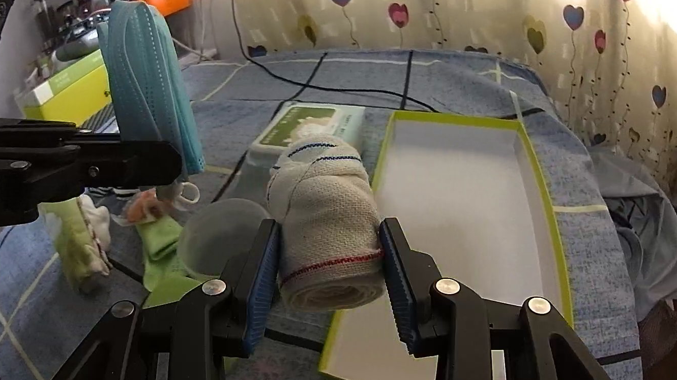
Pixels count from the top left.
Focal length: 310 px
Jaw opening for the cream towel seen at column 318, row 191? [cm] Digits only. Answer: 3.7
